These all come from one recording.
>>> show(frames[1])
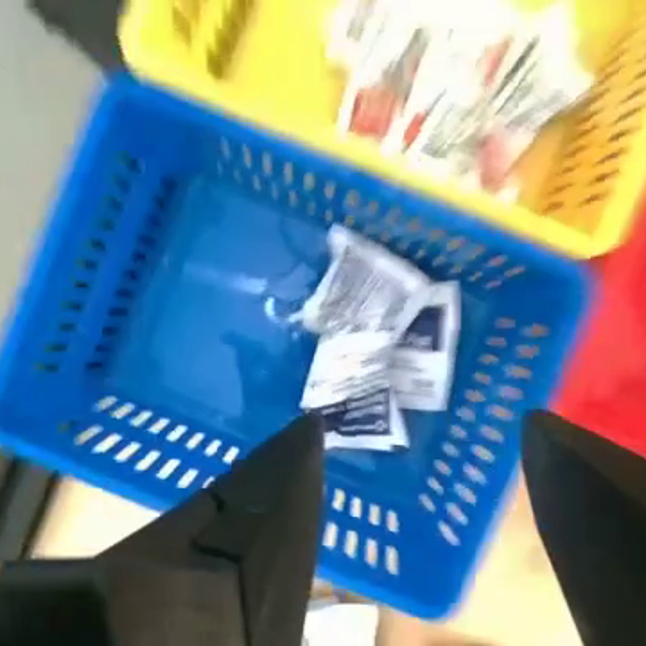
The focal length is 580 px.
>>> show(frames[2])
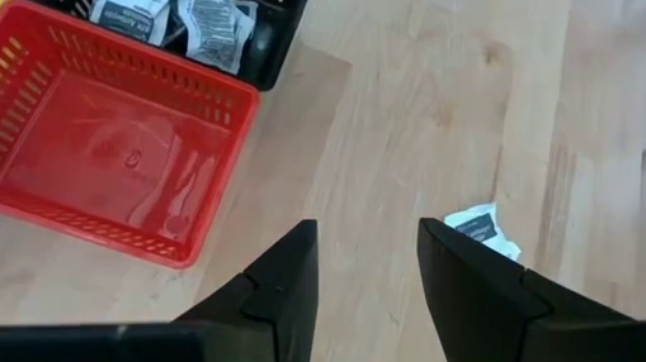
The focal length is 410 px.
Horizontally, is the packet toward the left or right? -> Left
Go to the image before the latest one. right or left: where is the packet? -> Right
